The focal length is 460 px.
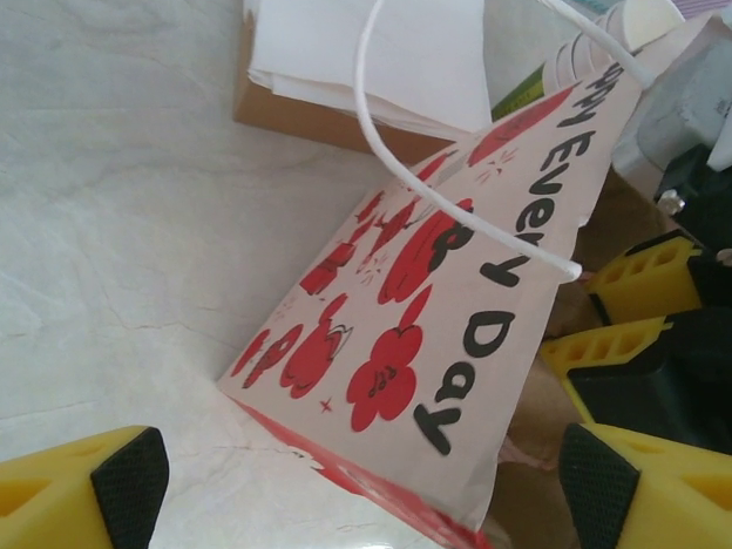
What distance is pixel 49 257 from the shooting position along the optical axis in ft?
0.968

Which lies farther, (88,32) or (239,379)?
(88,32)

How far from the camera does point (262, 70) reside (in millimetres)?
319

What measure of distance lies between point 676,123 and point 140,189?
1.058 ft

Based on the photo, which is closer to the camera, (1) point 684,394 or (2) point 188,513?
(1) point 684,394

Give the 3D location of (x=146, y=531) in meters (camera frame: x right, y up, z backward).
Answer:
(-0.041, -0.048, -0.085)

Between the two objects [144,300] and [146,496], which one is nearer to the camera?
[146,496]

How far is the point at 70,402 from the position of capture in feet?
0.941

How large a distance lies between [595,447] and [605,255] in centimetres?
18.9

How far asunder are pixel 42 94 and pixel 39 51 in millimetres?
32

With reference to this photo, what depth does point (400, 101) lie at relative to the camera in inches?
14.16

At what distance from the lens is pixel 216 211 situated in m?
0.348

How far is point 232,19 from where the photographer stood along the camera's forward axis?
0.380m

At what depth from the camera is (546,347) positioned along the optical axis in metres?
0.196

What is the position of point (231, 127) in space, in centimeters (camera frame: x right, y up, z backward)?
(-10.7, 11.7, -36.5)

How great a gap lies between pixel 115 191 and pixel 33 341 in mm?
112

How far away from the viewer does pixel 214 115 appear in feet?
1.181
